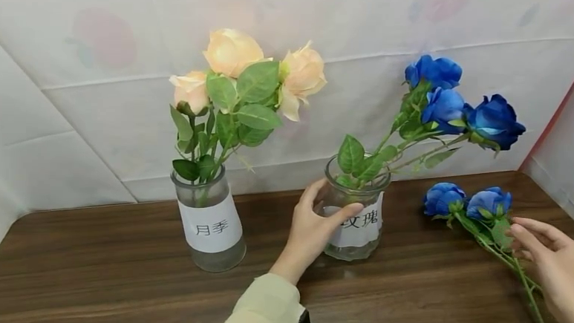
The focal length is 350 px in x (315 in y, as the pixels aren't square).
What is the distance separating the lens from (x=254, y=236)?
611 mm

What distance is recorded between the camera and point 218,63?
0.41 m

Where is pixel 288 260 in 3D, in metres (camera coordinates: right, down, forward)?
(0.001, 0.139, 0.439)

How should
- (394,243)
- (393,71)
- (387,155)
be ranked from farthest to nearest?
(394,243) > (393,71) > (387,155)

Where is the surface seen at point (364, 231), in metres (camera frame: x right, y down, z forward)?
(0.113, 0.114, 0.502)

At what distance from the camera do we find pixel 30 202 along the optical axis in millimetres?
651

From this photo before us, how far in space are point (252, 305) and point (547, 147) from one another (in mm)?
677

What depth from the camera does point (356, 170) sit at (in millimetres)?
484

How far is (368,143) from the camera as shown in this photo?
24.61 inches

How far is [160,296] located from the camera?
0.52 m

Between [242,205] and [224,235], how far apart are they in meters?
0.17

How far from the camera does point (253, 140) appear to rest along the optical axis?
45.2 centimetres

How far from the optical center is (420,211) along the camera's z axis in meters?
0.64

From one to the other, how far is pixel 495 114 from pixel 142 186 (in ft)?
1.87

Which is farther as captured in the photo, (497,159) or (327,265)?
(497,159)

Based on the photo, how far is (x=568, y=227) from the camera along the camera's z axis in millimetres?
617

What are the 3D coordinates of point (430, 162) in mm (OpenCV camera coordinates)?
(182, 2, 436)

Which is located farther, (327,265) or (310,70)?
(327,265)

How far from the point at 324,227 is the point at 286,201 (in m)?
0.23

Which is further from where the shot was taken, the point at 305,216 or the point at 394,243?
the point at 394,243

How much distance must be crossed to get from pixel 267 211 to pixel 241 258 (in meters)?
0.12

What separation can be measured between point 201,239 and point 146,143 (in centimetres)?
20.9

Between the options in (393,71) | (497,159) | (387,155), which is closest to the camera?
(387,155)
